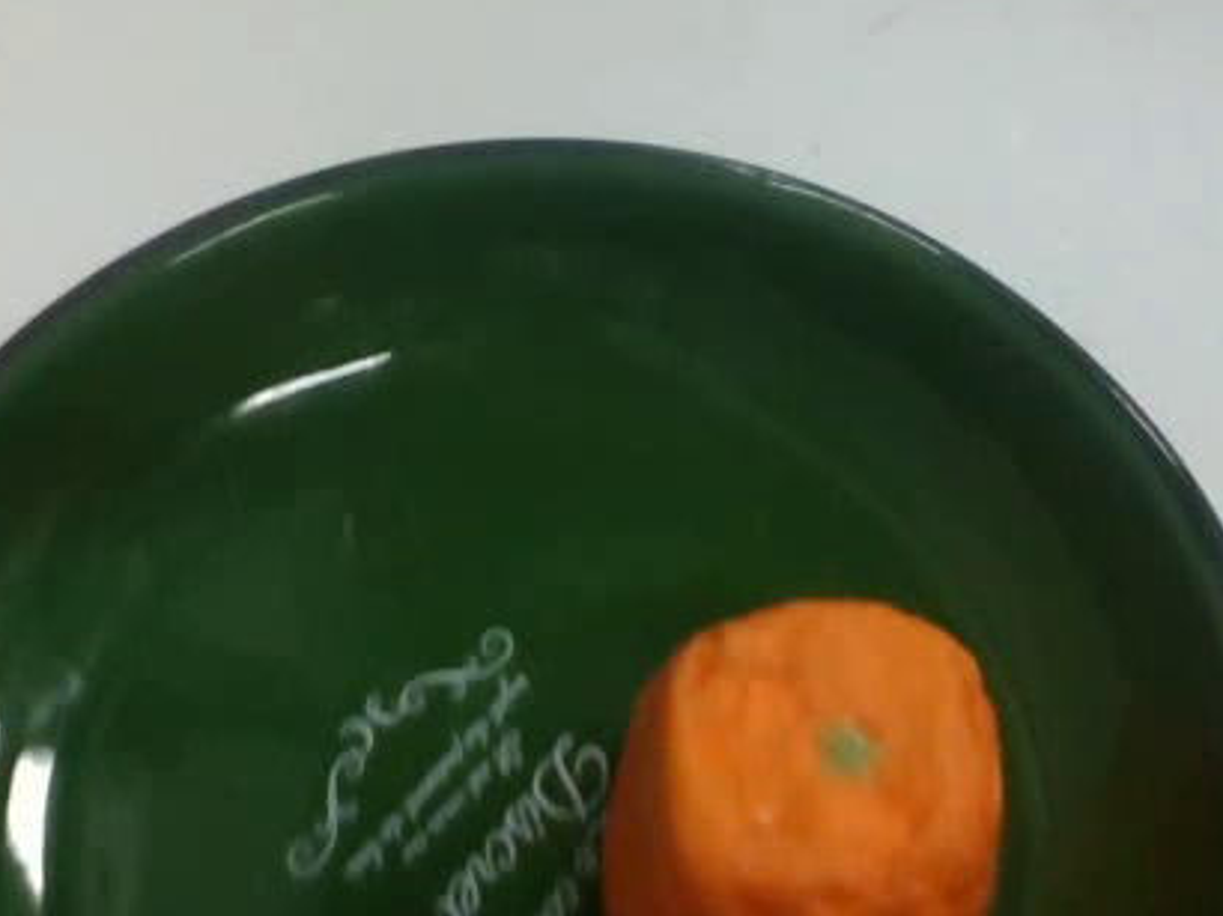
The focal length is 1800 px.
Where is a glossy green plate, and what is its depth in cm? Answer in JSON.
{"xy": [174, 663], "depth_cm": 29.7}
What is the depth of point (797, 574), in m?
0.303
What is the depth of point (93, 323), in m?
0.290
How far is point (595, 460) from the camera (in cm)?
31.1
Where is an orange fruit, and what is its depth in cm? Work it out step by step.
Position in the image: (809, 824)
Opposite edges: (607, 830), (1000, 830)
Size in the image = 1000 - 607 = 393 px
True size: about 5.4 cm
Depth = focal length * true size / size in the image = 1800 * 5.4 / 393 = 24.7 cm
